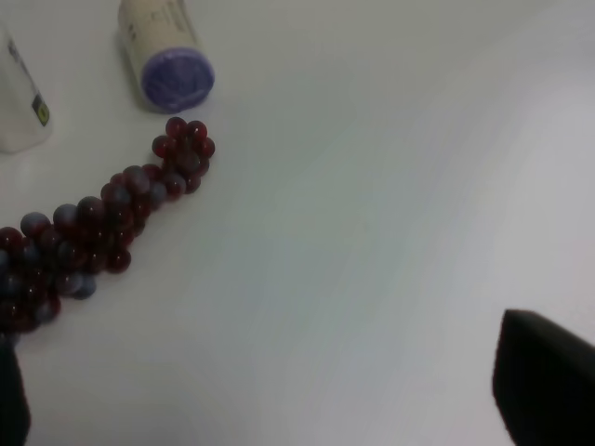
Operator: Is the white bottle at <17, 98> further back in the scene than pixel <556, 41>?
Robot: no
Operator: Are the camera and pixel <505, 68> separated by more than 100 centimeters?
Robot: no
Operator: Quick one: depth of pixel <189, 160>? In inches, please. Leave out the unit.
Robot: 18.1
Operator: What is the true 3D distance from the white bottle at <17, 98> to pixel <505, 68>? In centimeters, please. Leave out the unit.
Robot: 44.4
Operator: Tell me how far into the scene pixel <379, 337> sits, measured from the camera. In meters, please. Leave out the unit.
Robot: 0.401
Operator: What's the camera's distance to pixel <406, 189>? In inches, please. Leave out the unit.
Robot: 18.8
